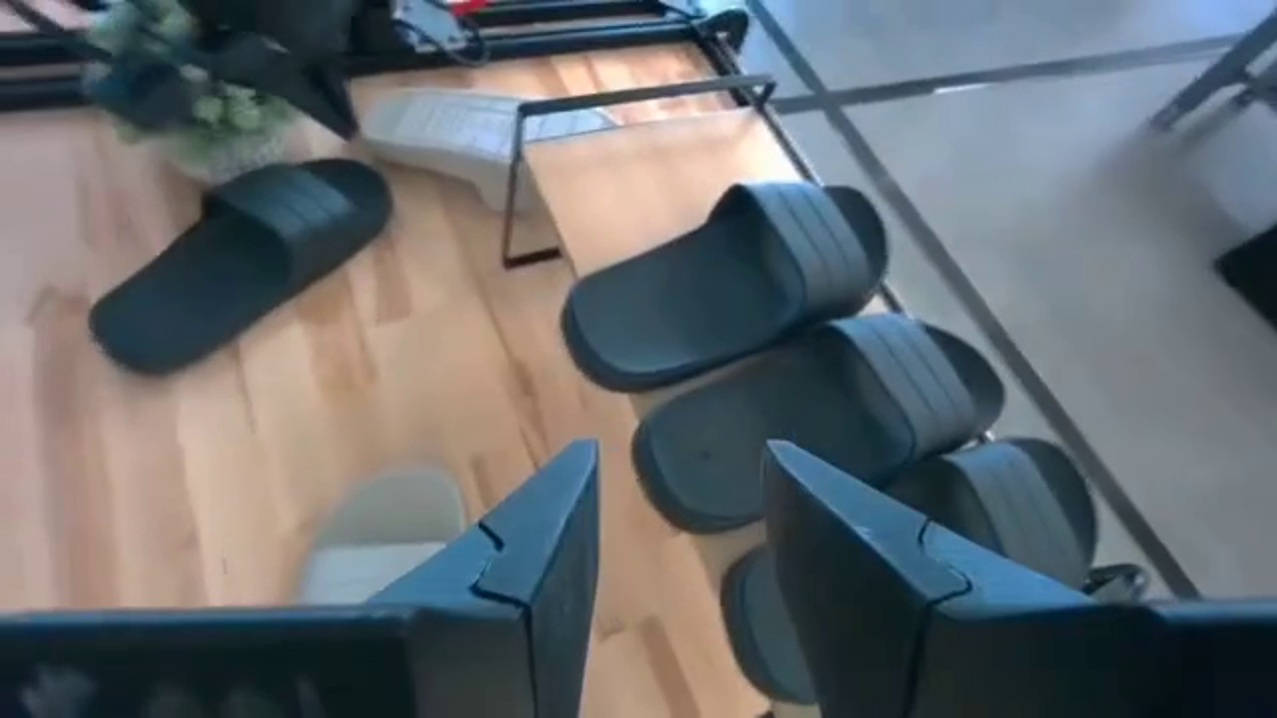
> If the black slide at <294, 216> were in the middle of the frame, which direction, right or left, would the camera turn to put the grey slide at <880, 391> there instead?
right
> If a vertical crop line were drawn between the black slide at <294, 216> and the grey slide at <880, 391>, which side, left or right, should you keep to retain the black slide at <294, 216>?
left
